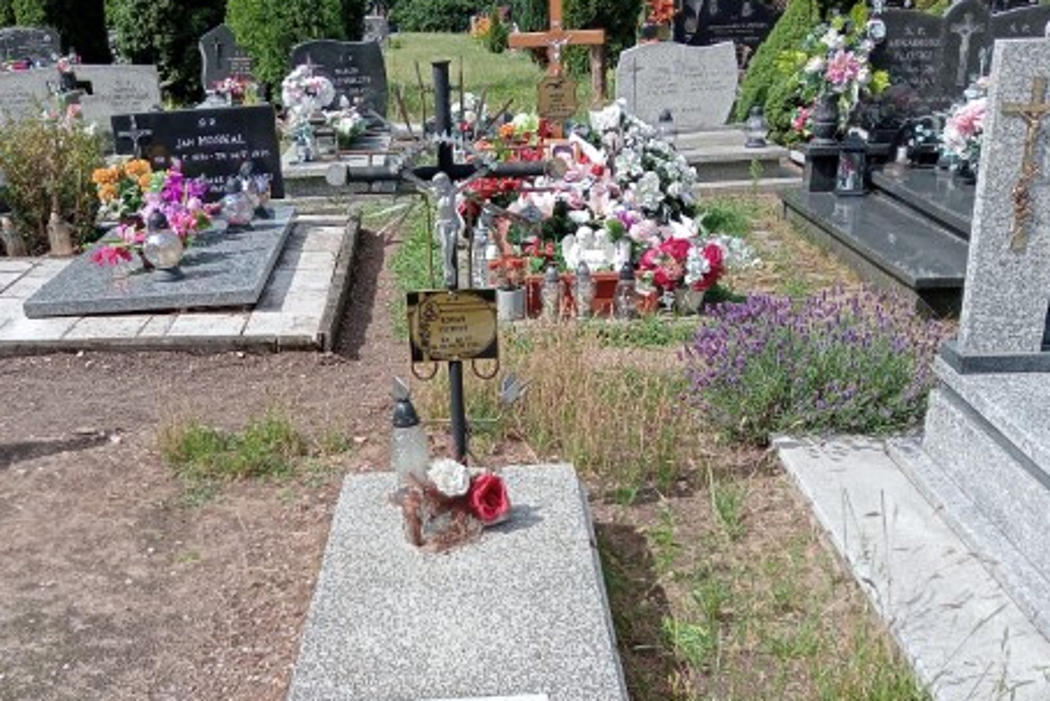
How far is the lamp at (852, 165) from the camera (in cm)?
637.7
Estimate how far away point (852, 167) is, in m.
6.309
